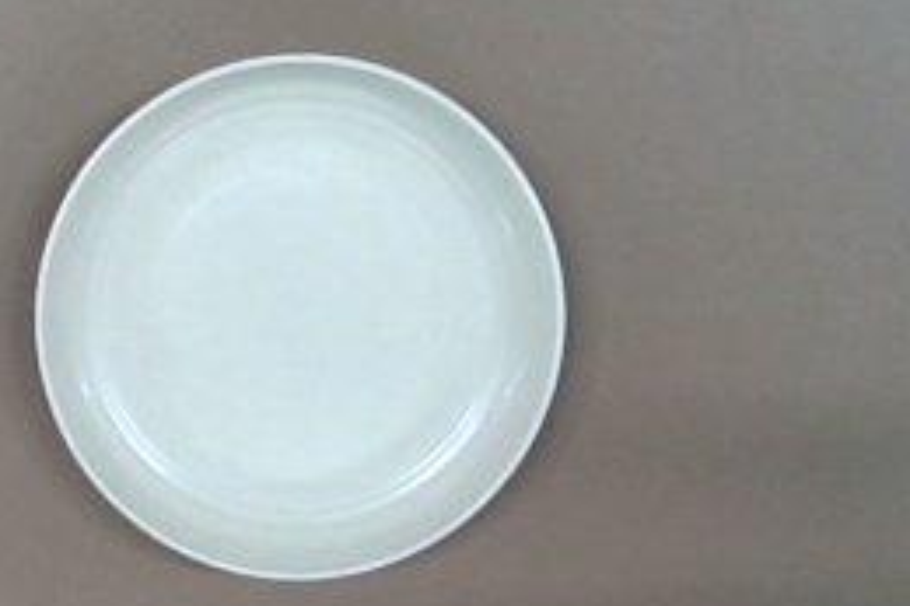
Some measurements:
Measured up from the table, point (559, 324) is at 2.7 centimetres.
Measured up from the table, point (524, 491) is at 0.0 centimetres.
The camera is 52.8 centimetres above the table.
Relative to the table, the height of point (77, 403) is 1.8 centimetres.
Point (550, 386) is 2.6 centimetres above the table.
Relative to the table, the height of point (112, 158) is 2.2 centimetres.
